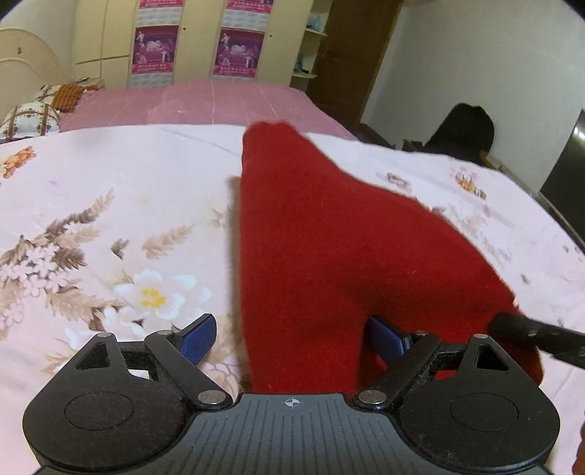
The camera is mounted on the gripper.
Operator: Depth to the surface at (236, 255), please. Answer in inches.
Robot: Approximately 8.7 inches.
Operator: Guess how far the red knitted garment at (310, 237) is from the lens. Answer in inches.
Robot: Approximately 6.5 inches.
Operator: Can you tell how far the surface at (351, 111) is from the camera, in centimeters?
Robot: Approximately 305.7 centimeters.
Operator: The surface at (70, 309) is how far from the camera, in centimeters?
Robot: Approximately 14.4 centimeters.
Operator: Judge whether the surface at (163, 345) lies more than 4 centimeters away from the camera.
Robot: Yes.
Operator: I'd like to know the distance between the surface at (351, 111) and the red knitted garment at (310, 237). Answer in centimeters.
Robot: Approximately 347.6 centimeters.
